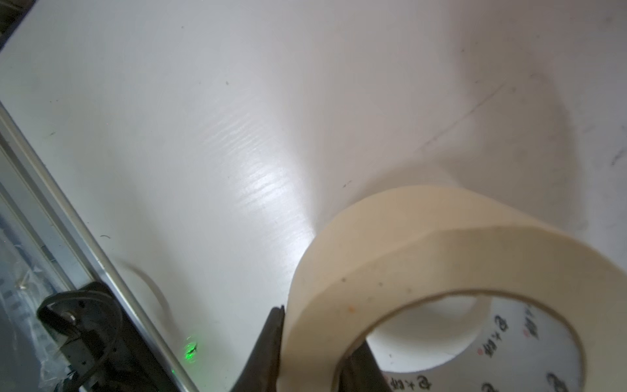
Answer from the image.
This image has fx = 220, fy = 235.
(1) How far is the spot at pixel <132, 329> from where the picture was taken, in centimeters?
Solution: Maybe 17.2 centimeters.
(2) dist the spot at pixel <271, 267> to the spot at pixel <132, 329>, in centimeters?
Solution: Looks like 13.2 centimeters.
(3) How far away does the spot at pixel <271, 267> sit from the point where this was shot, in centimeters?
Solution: It's about 14.2 centimeters away.
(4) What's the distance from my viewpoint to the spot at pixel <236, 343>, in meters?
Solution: The camera is 0.164 meters from the spot at pixel <236, 343>.
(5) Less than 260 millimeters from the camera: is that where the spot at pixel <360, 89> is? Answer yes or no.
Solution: Yes.
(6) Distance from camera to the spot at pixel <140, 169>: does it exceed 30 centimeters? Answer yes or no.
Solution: No.
